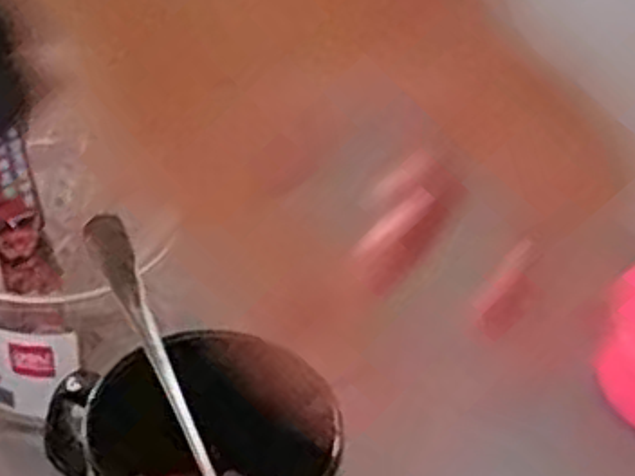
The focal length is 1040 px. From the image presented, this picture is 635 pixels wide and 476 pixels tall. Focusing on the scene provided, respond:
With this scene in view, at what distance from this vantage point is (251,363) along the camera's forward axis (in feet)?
1.316

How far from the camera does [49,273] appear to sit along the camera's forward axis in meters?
0.485

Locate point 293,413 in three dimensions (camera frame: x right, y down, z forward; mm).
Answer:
(-10, 66, 397)

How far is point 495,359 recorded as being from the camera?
526mm

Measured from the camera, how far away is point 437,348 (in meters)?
0.527

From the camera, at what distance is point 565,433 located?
0.510 metres

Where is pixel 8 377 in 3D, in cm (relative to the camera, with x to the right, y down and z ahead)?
(-13.8, 6.3, 45.7)

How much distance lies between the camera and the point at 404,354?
0.521 meters

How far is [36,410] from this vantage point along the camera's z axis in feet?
1.540

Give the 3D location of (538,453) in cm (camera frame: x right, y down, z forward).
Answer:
(9.9, 9.8, 50.0)

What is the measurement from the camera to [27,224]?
48.7 cm

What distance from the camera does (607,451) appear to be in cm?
50.7
